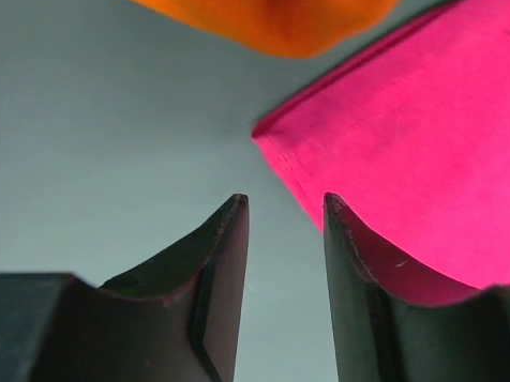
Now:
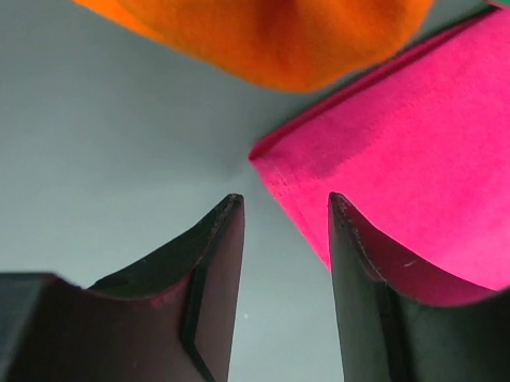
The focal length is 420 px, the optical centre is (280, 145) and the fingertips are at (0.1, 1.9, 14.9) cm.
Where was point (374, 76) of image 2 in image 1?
[365, 56]
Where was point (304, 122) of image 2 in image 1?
[302, 101]
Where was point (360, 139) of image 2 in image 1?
[354, 115]
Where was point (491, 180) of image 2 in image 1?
[477, 151]
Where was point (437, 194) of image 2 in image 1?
[427, 166]
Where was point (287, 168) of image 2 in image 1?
[287, 144]
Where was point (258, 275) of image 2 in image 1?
[261, 250]
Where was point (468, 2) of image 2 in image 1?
out of view
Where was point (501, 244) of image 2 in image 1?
[490, 213]
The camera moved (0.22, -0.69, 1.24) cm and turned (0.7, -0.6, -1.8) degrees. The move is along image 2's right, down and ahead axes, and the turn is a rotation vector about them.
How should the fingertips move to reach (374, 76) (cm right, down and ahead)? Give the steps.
Same point in image 1: (365, 56)
Lens distortion: small
Without the rotation = (365, 56) rotated by (-0.7, 0.6, 1.8) degrees = (372, 64)
Parallax in y = 64 - 76 = -12 px
Pixels from centre = 64 - 145 = -81 px
Depth = (focal length * move down - pixels from centre * move ahead) / parallax = (420 * (-0.69) - (-81) * 1.24) / (-12) = (-289.8 - (-100.44)) / (-12) = -189.36 / (-12) = 15.8 cm
Right of the camera = (x - centre x) * depth / focal length = (374 - 280) * 15.8 / 420 = 3.5 cm
Down from the camera = (y - centre y) * depth / focal length = (76 - 145) * 15.8 / 420 = -2.6 cm
From the fingertips = (right, down, depth) - fingertips = (3.5, -2.6, 15.8) - (0.1, 1.9, 14.9) = (3.4, -4.5, 0.9) cm
Between the fingers? no
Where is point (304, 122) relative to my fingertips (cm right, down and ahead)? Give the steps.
Same point in image 1: (302, 101)
Lens distortion: small
Without the rotation = (302, 101) rotated by (-0.7, 0.6, 1.8) degrees = (308, 107)
Parallax in y = 107 - 122 = -15 px
Pixels from centre = 107 - 145 = -38 px
Depth = (focal length * move down - pixels from centre * move ahead) / parallax = (420 * (-0.69) - (-38) * 1.24) / (-15) = (-289.8 - (-47.12)) / (-15) = -242.68 / (-15) = 16.2 cm
Right of the camera = (x - centre x) * depth / focal length = (304 - 280) * 16.2 / 420 = 0.9 cm
Down from the camera = (y - centre y) * depth / focal length = (122 - 145) * 16.2 / 420 = -0.9 cm
From the fingertips = (right, down, depth) - fingertips = (0.9, -0.9, 16.2) - (0.1, 1.9, 14.9) = (0.8, -2.8, 1.3) cm
Between the fingers? no
